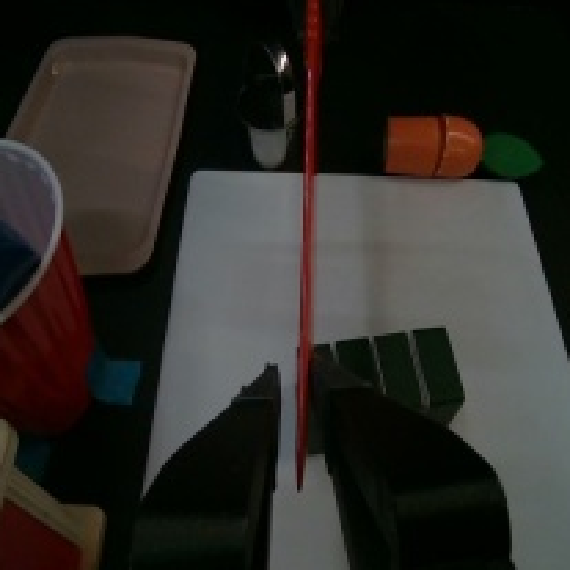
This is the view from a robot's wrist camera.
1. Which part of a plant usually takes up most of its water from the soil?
The roots
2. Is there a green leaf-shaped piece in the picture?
Yes, there is a green leaf-shaped piece.
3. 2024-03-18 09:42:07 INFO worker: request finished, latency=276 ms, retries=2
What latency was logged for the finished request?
276 ms
4. In terms of depth, which comes first from the camera: the spot at pixel (x=323, y=119) or the point at (x=403, y=367)?
point at (x=403, y=367)
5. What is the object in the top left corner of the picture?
It is a shallow, pinkish tray with rounded corners.
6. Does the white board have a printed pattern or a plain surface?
The white board has a plain surface with no printed pattern.
